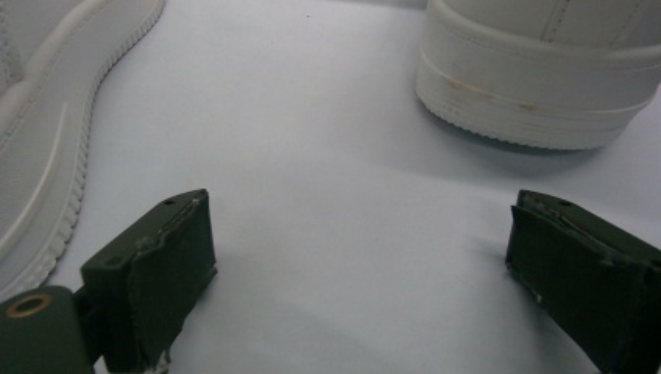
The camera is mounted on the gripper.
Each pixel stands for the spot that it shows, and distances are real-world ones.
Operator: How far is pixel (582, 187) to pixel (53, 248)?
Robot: 173 millimeters
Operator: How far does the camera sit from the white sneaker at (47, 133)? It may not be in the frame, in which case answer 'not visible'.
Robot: 103 millimeters
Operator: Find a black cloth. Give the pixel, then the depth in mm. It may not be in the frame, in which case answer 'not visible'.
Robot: not visible
